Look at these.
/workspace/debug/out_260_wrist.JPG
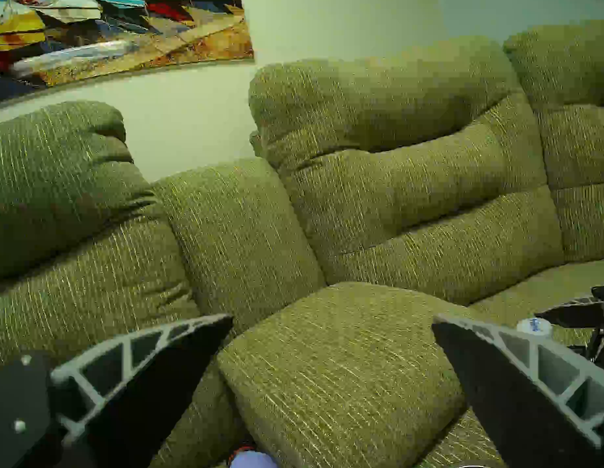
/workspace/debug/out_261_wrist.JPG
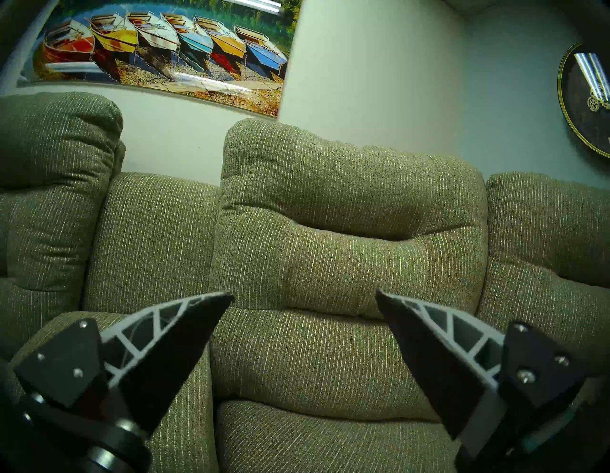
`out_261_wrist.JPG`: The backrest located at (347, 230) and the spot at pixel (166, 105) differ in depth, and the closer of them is the backrest located at (347, 230).
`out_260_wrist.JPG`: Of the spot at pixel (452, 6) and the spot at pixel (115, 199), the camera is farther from the spot at pixel (452, 6).
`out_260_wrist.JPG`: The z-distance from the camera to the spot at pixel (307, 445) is 29 cm.
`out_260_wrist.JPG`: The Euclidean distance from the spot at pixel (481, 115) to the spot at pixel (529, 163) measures 17 cm.
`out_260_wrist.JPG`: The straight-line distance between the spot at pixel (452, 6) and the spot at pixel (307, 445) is 187 cm.
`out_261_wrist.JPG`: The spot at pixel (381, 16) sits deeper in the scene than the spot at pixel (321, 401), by 56 cm.
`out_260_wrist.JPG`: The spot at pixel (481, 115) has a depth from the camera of 76 cm.
